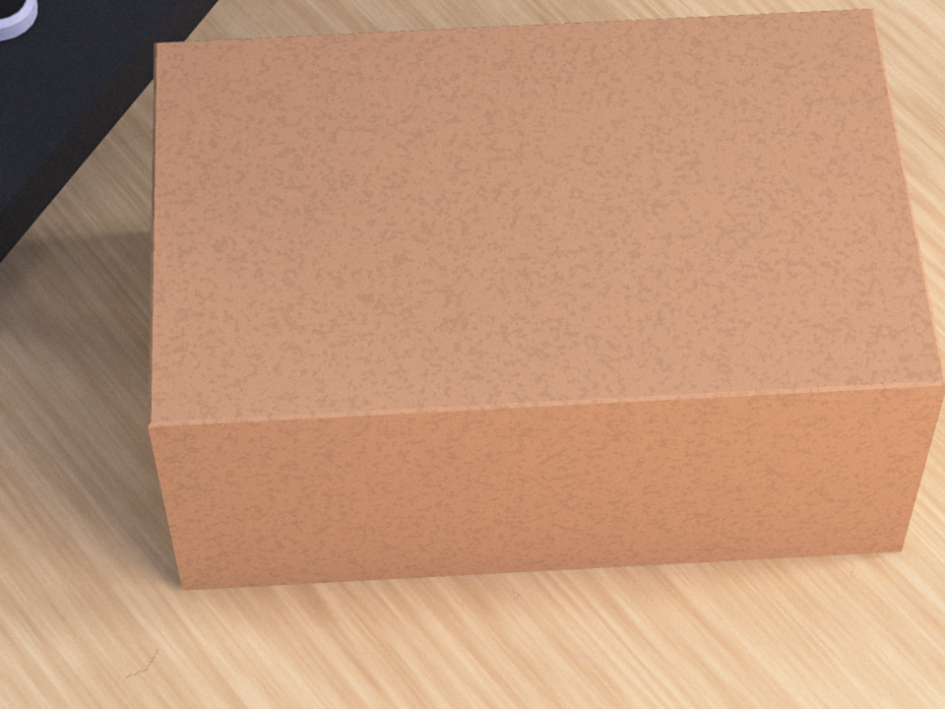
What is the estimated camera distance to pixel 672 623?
63.0 cm

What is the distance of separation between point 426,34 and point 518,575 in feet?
0.453

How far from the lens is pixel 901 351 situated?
0.580m

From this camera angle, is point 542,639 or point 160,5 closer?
point 542,639

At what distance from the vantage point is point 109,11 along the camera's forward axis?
0.721 m

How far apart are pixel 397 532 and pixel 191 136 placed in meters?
0.109

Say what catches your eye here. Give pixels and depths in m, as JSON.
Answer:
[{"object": "box", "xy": [535, 299], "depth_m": 0.589}]

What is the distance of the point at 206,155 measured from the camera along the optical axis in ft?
2.013

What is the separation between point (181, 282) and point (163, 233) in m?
0.015

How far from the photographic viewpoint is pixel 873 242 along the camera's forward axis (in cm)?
59.8

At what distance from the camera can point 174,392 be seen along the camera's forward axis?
575mm

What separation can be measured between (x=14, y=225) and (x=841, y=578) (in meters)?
0.243

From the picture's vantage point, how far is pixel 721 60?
0.629 meters

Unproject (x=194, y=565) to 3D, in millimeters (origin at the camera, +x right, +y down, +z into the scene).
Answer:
(-69, 52, 625)

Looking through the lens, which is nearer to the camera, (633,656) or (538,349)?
(538,349)

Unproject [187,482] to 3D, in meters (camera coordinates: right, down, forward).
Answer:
(-0.067, 0.030, 0.592)

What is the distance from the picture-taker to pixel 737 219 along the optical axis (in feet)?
1.975
